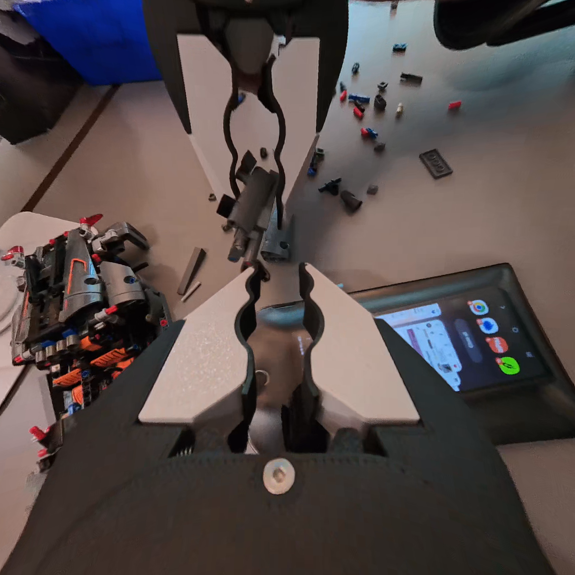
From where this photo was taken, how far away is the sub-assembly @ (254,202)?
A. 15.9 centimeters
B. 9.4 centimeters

A.

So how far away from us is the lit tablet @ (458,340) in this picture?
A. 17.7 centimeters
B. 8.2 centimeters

A.

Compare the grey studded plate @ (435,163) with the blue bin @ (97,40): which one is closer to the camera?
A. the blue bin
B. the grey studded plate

B.

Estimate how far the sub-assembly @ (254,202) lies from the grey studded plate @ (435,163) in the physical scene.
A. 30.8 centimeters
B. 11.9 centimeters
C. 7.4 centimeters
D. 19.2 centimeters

D.

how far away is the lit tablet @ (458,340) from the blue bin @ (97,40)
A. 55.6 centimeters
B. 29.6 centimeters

A.

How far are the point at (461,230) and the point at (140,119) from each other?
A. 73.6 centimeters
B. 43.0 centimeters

B.

